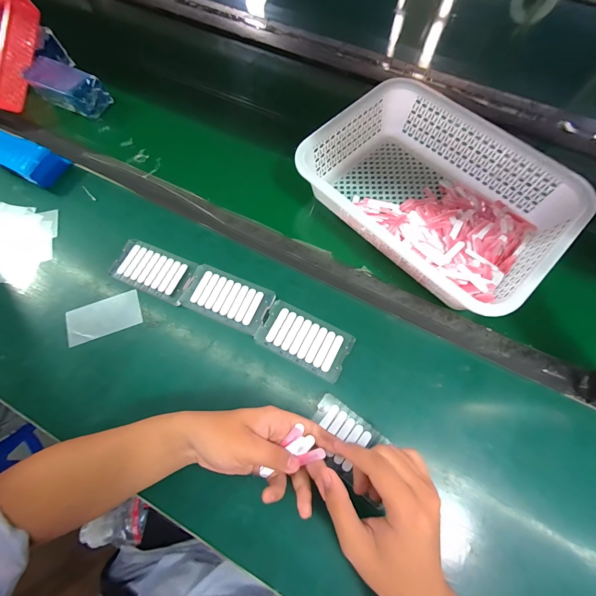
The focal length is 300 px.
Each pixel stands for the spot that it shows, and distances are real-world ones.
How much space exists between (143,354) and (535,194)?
61.8 cm

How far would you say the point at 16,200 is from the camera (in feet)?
1.71

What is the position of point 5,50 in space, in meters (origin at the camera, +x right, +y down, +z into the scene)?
(-0.524, -0.444, 0.539)

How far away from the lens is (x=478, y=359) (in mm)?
407

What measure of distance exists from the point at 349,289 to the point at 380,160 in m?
0.26

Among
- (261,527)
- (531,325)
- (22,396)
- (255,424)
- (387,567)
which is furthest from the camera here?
(531,325)

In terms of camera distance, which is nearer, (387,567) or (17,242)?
(387,567)

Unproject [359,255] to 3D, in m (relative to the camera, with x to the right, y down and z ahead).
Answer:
(0.099, -0.069, 0.485)

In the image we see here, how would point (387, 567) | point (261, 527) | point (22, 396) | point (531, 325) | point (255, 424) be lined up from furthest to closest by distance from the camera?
point (531, 325), point (22, 396), point (261, 527), point (255, 424), point (387, 567)

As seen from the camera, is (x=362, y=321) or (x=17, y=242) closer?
(x=362, y=321)

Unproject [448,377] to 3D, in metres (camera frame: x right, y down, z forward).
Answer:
(0.199, 0.105, 0.396)

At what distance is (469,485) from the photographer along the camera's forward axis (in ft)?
1.16

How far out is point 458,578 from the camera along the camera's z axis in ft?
1.05

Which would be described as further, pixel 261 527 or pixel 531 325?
pixel 531 325

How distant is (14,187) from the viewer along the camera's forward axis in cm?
52.4

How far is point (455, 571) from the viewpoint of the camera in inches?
12.74

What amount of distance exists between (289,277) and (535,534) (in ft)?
1.39

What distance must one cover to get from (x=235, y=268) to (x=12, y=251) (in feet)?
1.17

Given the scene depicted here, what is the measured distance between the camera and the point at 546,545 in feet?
1.08

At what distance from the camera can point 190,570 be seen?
0.37 m

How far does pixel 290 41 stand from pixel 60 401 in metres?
0.81

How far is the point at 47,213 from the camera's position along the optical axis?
49.5cm

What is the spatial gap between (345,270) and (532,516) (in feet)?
1.21
